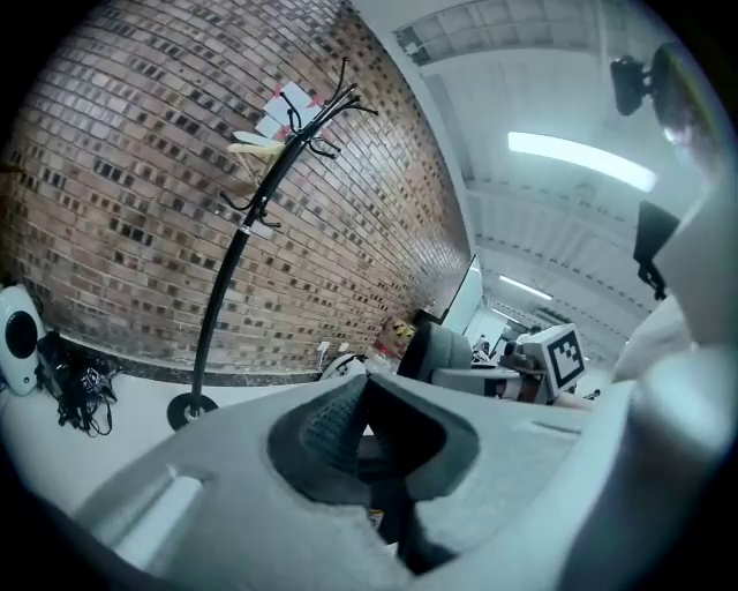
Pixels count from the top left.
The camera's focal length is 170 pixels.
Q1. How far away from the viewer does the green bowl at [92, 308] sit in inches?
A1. not visible

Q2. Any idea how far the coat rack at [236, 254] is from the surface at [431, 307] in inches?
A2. 102.5 inches

